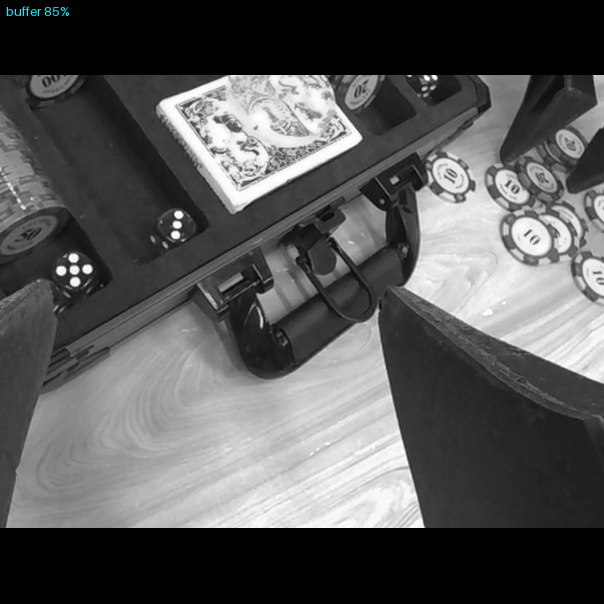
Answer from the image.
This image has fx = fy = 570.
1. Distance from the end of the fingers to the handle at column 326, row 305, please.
15.5cm.
